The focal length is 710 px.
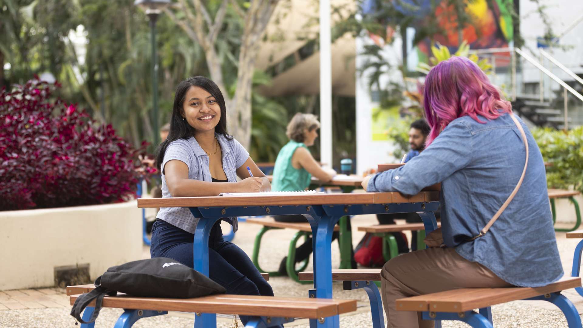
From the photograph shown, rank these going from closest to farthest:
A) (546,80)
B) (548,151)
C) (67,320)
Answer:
(67,320) → (548,151) → (546,80)

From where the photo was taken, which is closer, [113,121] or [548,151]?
[548,151]

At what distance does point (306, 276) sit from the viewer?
11.8 ft

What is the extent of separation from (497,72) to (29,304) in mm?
12253

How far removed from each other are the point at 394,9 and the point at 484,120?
57.0 feet

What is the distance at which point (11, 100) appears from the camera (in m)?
6.64

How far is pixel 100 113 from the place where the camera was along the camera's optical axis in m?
25.0

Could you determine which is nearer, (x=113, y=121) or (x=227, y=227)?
(x=227, y=227)

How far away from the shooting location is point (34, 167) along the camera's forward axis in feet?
20.1

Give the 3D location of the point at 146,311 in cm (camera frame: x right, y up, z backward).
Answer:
(-58, -60, -286)

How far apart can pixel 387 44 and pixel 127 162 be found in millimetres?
13218

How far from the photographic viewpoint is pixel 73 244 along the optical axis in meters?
6.14

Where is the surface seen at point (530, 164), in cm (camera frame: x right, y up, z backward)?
(94, 0, -279)

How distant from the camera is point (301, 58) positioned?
24719mm

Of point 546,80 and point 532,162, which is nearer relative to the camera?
point 532,162

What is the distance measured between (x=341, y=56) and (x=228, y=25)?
3815 mm

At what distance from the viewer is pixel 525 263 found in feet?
8.92

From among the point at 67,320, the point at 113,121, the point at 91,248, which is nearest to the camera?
the point at 67,320

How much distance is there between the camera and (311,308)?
2.40 m

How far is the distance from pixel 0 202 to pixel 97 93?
66.2ft

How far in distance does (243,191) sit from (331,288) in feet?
2.51

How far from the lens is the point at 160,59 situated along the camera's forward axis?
22.6 meters

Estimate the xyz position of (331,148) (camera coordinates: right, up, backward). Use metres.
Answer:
(0.68, 0.26, -12.19)
